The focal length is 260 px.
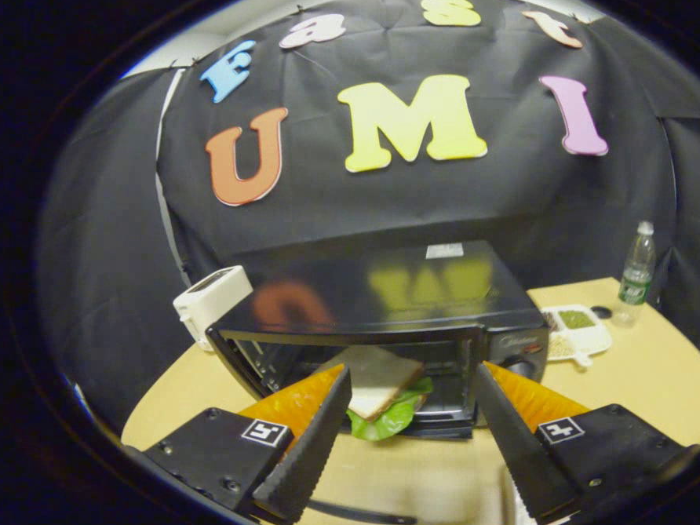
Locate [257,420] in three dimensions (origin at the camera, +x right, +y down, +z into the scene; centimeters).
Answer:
(-4.2, 6.9, 7.7)

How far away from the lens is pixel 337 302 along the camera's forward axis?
0.255 meters

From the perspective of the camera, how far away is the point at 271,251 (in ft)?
2.137

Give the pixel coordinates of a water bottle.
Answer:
[636, 274]

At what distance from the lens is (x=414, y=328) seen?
0.180m

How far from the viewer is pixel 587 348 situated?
23.7 cm

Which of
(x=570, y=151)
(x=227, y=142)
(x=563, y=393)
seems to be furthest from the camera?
(x=227, y=142)

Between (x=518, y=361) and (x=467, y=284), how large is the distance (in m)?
0.100

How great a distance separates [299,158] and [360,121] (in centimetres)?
18.1

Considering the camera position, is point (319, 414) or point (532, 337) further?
point (532, 337)

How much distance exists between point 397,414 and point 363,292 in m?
0.162

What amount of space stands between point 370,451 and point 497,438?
0.238m

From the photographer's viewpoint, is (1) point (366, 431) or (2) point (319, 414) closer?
(2) point (319, 414)

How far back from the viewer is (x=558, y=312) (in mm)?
335

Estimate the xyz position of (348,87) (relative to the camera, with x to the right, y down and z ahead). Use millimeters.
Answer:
(-39, -513, 503)

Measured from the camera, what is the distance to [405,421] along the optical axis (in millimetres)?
216

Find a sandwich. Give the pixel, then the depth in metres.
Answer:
[377, 380], 0.273 metres

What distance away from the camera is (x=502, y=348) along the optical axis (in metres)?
0.153

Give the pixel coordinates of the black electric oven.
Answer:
(389,313)

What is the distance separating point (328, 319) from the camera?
22.6 centimetres
